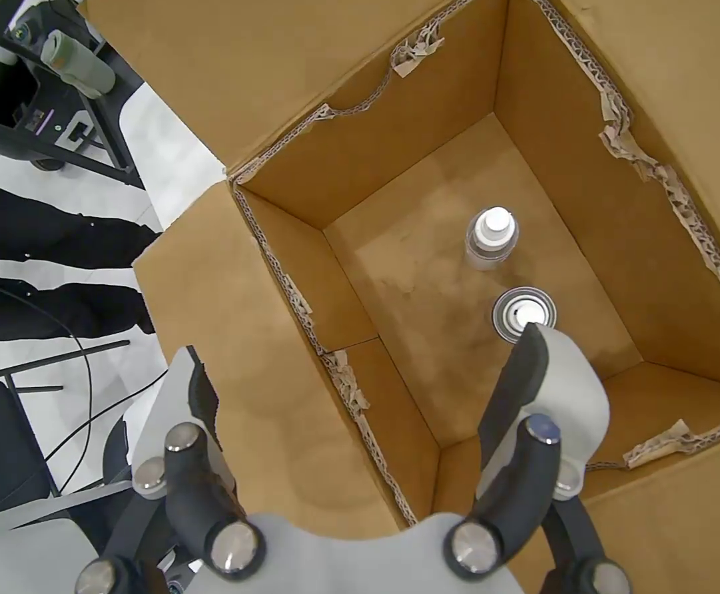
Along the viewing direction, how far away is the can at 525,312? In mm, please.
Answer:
229
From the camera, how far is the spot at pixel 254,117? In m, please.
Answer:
0.233
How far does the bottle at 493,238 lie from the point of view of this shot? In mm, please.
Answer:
223
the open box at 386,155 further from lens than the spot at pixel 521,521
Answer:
yes
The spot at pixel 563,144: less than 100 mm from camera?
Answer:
no
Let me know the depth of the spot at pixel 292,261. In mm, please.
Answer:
268
